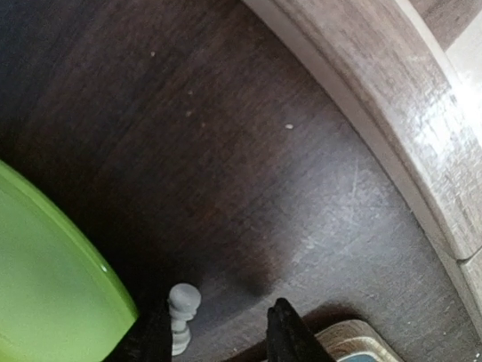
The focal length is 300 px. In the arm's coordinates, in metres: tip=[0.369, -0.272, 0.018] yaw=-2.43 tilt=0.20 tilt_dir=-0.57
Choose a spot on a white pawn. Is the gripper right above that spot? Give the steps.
White pawn: pixel (183, 316)
Going straight down, the gripper lands at: (220, 295)
Error right in the image ~ -0.012 m
Error up in the image ~ -0.004 m
Image right, in the arm's axes = (cos(yaw), sin(yaw)) = (cos(-2.43), sin(-2.43)) = (-0.757, -0.653)
Image up, in the arm's axes = (-sin(yaw), cos(yaw)) = (0.653, -0.757)
Move = error right * image right + error up * image up = -0.012 * (-0.757, -0.653) + (-0.004) * (0.653, -0.757) = (0.006, 0.011) m
Target = tip + move = (0.369, -0.272) + (0.006, 0.011) = (0.375, -0.261) m
Length of the move = sqrt(0.006**2 + 0.011**2) = 0.013 m
Lined up (within 0.02 m)? 0.013 < 0.02, so yes
